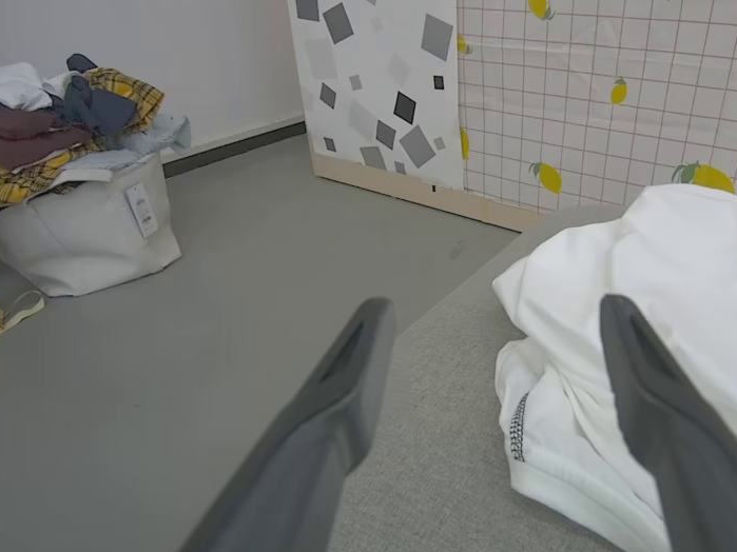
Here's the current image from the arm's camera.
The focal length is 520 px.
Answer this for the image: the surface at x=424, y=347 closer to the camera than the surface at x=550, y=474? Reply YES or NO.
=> NO
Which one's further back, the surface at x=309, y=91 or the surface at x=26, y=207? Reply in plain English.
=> The surface at x=309, y=91 lies farther out.
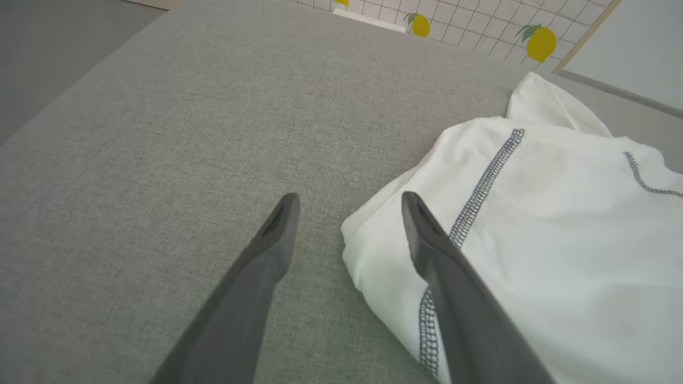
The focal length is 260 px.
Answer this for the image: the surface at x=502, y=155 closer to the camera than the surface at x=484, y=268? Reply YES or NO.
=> NO
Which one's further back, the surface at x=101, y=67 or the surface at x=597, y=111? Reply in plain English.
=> The surface at x=597, y=111 lies farther out.
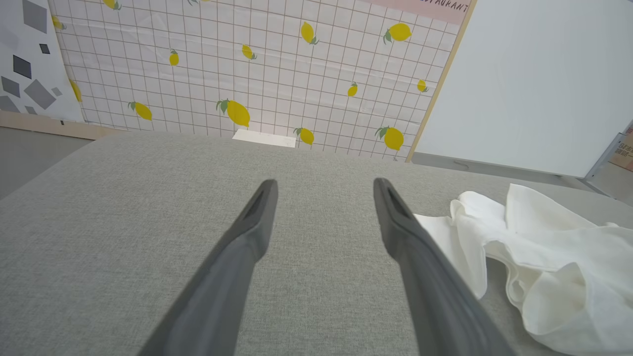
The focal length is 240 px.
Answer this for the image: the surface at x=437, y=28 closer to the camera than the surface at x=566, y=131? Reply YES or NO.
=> YES
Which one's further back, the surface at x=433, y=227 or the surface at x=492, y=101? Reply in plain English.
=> The surface at x=492, y=101 lies farther out.
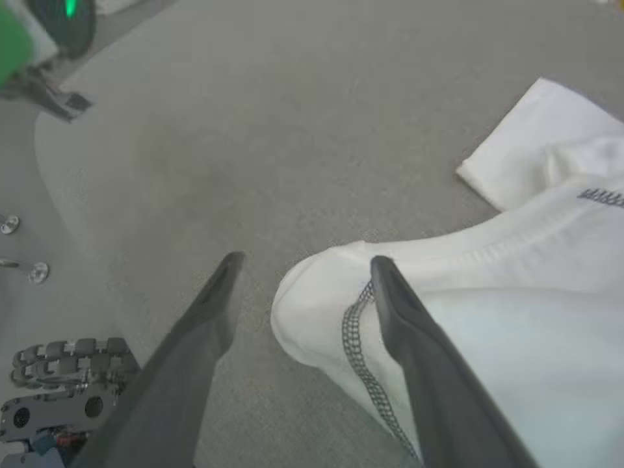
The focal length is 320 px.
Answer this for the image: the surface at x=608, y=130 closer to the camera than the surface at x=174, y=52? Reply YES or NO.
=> YES
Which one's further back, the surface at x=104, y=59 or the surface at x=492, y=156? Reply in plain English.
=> The surface at x=104, y=59 lies farther out.
